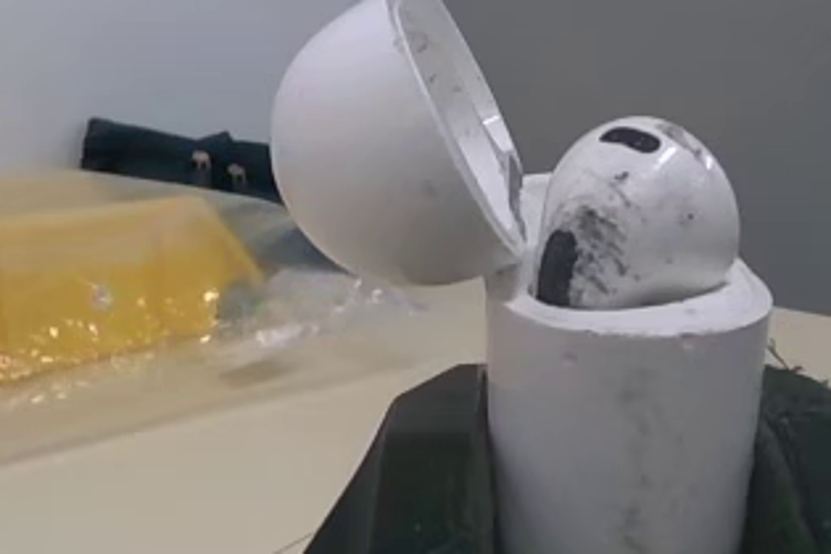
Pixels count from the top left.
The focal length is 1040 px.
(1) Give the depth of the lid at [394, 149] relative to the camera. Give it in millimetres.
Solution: 71 mm
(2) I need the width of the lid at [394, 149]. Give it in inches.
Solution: 0.7 in
